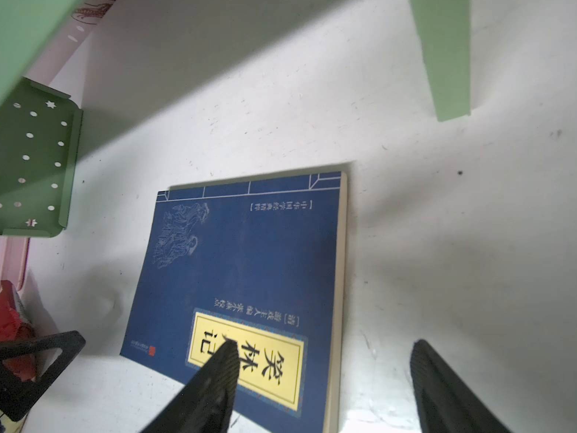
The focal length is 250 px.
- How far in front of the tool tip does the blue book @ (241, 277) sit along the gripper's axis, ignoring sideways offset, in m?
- approximately 0.064 m
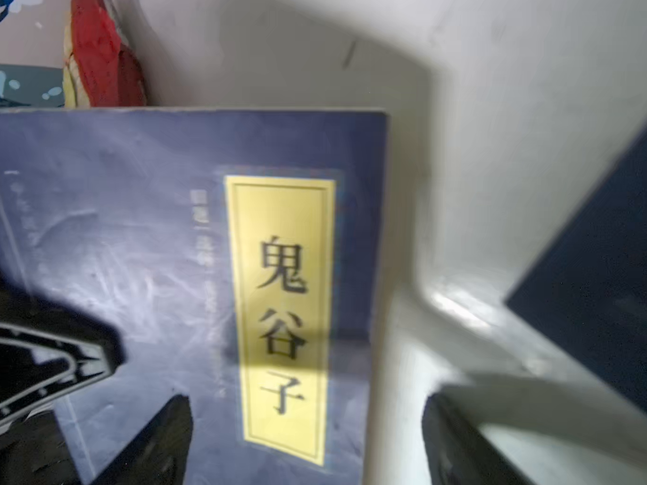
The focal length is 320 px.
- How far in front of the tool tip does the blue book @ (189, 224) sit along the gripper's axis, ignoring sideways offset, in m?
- approximately 0.017 m
